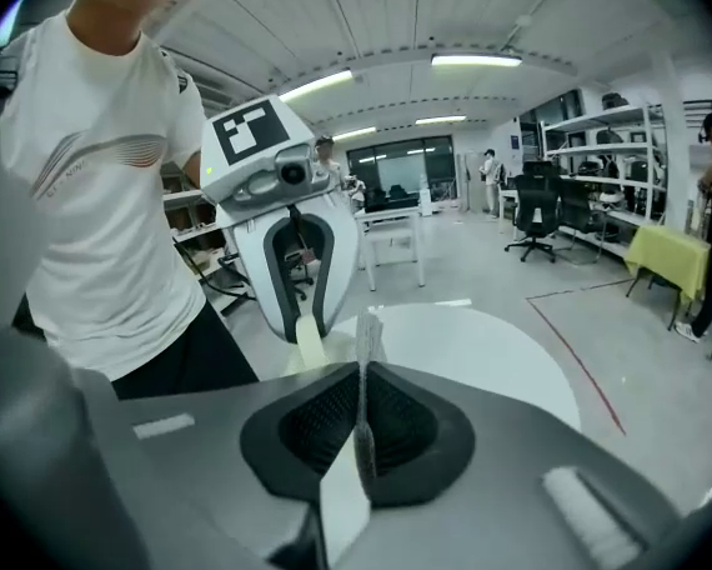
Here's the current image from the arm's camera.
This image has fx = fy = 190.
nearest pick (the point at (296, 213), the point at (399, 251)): The point at (296, 213)
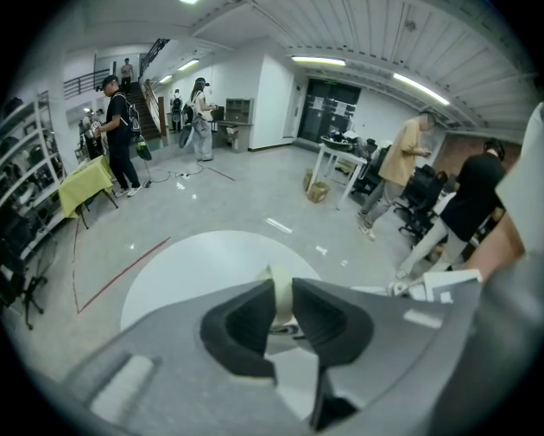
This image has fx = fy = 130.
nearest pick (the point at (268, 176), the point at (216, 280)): The point at (216, 280)
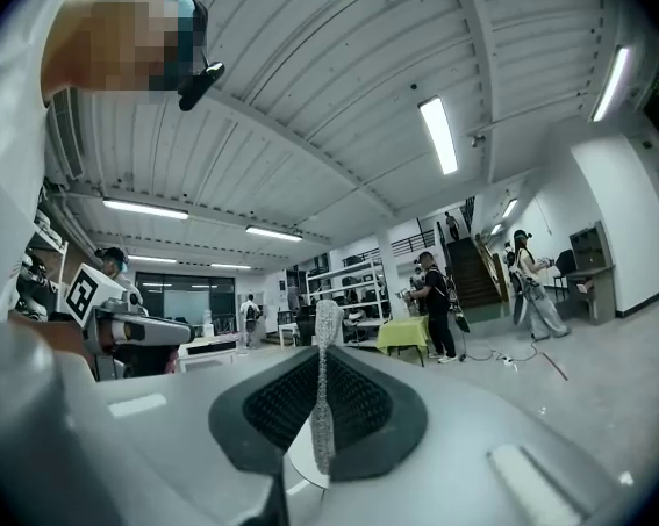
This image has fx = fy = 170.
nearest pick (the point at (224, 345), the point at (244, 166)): The point at (224, 345)
